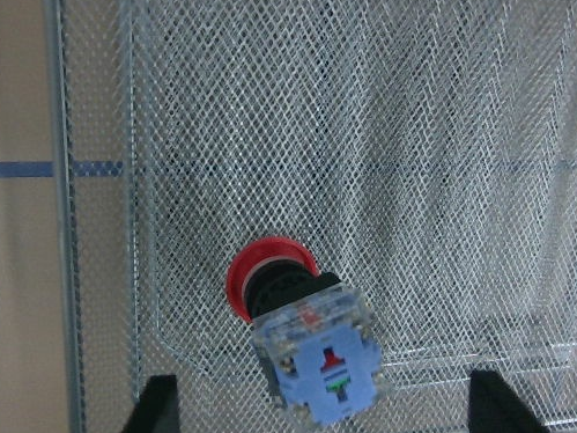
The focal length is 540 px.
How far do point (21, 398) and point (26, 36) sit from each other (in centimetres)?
24.5

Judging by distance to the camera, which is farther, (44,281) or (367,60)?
(44,281)

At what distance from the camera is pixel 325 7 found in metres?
0.31

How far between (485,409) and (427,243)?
219 millimetres

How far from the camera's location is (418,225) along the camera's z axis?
0.35 metres

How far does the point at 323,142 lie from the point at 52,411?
0.27m

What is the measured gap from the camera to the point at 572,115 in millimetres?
353

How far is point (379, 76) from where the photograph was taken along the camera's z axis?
12.75 inches

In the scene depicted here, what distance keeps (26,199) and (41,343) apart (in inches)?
4.00

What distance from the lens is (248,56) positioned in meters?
0.31

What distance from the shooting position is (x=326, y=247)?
0.35m

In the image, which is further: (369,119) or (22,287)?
(22,287)

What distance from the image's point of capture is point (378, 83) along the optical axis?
1.067 ft

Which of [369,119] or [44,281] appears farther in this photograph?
[44,281]

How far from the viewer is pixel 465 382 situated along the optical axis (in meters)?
0.36

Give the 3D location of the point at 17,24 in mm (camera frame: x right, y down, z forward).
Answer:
(-159, -113, 310)

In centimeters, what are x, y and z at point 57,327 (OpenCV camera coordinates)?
(-15.8, 7.5, 36.9)

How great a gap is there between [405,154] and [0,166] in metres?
0.25

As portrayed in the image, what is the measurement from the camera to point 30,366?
0.37 m

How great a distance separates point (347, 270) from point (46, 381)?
0.735 ft

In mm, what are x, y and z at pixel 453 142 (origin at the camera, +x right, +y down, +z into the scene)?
(105, -47, 341)
